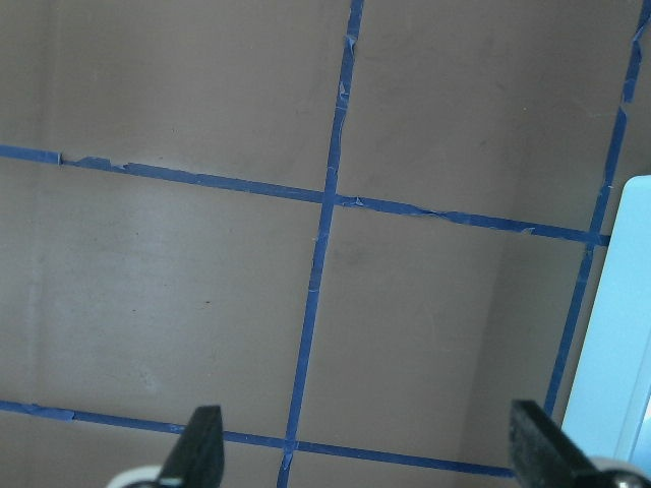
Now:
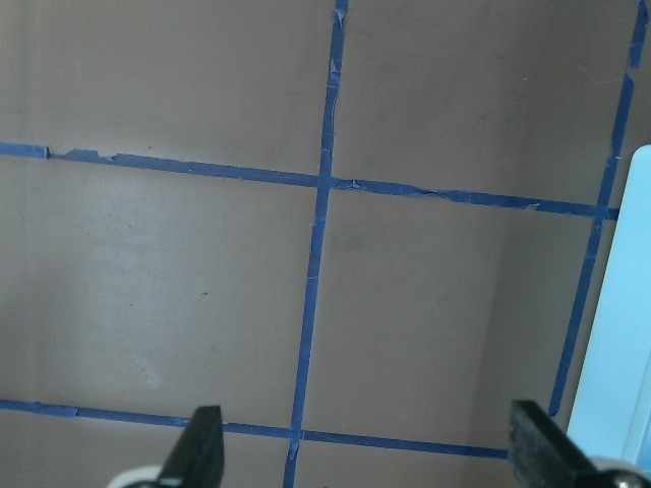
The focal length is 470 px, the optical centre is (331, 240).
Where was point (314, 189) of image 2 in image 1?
[319, 205]
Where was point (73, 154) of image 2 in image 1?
[86, 161]
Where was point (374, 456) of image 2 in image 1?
[366, 469]
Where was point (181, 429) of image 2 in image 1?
[178, 433]
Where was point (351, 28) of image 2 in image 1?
[361, 54]
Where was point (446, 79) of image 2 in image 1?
[449, 106]
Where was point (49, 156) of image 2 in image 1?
[62, 162]
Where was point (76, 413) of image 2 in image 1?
[73, 416]
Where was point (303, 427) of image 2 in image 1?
[298, 438]
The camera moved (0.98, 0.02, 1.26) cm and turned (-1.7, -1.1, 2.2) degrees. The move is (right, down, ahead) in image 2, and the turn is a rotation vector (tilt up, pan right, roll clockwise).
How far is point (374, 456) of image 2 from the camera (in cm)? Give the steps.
Same point in image 1: (366, 469)
Lens distortion: small
With the camera's turn undone = (366, 469) rotated by (1.7, 1.1, -2.2) degrees = (383, 451)
Shift in x = 383 - 374 = 9 px, too small to triangulate
Estimated depth ~ 45.1 cm
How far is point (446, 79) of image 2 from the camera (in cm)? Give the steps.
Same point in image 1: (449, 106)
Lens distortion: small
With the camera's turn undone = (449, 106) rotated by (1.7, 1.1, -2.2) degrees = (454, 85)
Shift in x = 454 - 446 = 8 px, too small to triangulate
Estimated depth ~ 38.1 cm
